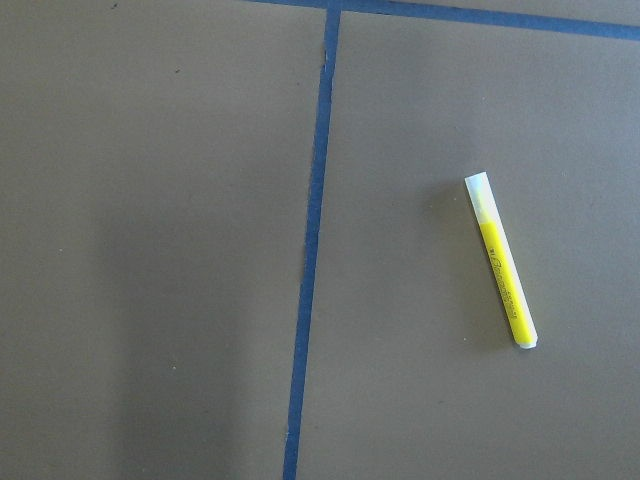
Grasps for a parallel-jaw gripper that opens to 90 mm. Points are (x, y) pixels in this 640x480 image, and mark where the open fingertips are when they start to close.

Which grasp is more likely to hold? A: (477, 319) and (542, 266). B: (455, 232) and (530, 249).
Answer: A

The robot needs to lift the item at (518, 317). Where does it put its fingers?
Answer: [[475, 269], [524, 253]]

